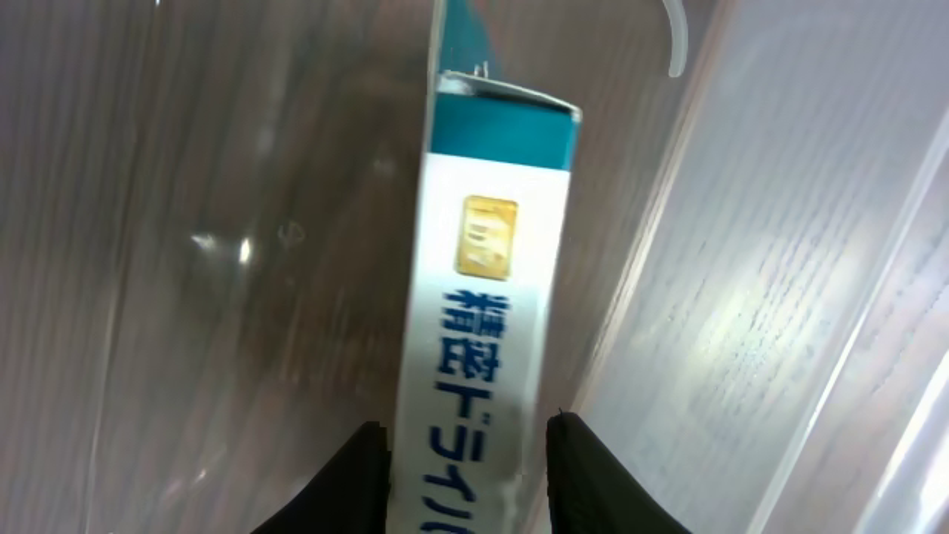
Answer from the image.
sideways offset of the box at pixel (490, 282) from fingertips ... 0.003 meters right
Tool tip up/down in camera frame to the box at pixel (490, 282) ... up
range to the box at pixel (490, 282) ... 0.082 meters
